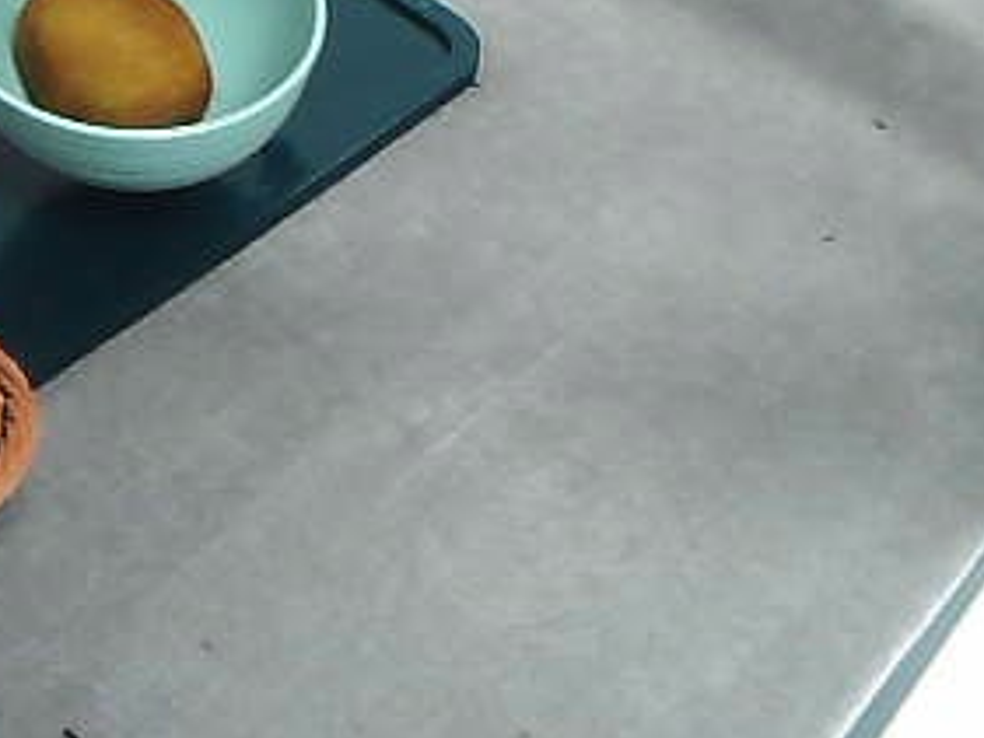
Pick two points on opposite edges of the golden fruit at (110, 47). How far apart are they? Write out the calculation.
True size ~ 6.3 cm
Opposite edges: (15, 47), (204, 47)
Size in the image = 204 - 15 = 189 px
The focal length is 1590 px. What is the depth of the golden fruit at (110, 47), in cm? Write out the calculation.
Distance = focal length * true size / size in the image = 1590 * 6.3 / 189 = 53.0 cm
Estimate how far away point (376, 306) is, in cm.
54.2
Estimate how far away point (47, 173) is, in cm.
56.0
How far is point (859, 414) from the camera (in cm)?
53.8
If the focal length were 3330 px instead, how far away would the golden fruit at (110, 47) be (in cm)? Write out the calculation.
Distance = focal length * true size / size in the image = 3330 * 6.3 / 189 = 111.0 cm
